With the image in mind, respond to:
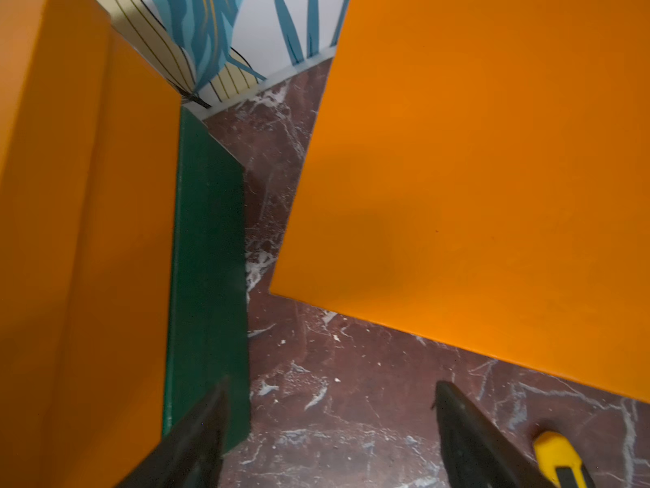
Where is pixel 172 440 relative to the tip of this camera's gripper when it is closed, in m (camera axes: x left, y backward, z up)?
(0.041, 0.025, 0.003)

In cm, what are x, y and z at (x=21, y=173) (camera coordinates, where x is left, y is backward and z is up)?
(17.0, -15.7, 3.7)

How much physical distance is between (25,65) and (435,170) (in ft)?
0.891

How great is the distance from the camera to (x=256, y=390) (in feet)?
1.063

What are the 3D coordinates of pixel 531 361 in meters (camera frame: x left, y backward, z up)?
(-0.122, -0.158, -0.064)

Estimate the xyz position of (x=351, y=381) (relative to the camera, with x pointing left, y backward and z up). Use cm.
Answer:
(-2.9, -29.5, -13.8)

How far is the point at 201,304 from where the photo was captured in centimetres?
27.2

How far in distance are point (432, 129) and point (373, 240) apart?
0.093 m

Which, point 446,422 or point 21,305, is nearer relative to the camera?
point 446,422

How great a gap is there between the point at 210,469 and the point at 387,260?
148mm

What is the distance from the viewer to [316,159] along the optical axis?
23.4 cm

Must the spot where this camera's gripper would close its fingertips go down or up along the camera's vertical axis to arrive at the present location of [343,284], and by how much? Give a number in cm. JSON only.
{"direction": "up", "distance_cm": 2.2}

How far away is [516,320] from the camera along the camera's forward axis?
0.165 meters

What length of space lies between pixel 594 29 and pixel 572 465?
0.308 meters

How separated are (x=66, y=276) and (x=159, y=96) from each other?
0.185m

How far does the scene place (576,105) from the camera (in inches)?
7.16

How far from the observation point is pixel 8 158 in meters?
0.153

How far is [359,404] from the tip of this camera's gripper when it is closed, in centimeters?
22.2

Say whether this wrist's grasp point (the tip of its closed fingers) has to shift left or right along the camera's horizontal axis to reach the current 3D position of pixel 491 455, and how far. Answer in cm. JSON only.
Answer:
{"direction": "right", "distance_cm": 3.6}

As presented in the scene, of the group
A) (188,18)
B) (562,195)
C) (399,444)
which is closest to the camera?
(562,195)

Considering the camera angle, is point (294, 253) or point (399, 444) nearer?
point (294, 253)

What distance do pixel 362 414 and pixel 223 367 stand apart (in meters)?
0.151

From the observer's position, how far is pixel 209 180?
1.052 ft

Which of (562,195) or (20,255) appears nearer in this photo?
(20,255)

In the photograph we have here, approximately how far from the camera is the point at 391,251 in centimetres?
19.8

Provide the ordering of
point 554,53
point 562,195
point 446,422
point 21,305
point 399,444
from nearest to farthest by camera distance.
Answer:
point 446,422 < point 21,305 < point 562,195 < point 554,53 < point 399,444

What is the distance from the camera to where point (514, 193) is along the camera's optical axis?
182 millimetres
